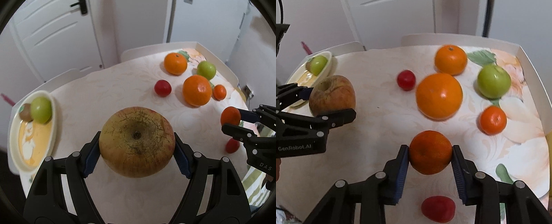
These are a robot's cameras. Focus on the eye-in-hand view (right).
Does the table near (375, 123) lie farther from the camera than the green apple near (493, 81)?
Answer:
yes
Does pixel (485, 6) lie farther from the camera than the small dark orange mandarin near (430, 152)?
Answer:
yes
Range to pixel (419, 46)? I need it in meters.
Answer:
0.281 m
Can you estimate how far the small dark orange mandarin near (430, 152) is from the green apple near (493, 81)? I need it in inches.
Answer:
5.2 in
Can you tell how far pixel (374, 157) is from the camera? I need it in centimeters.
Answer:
16.9 cm
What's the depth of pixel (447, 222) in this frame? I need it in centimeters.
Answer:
10.0 cm
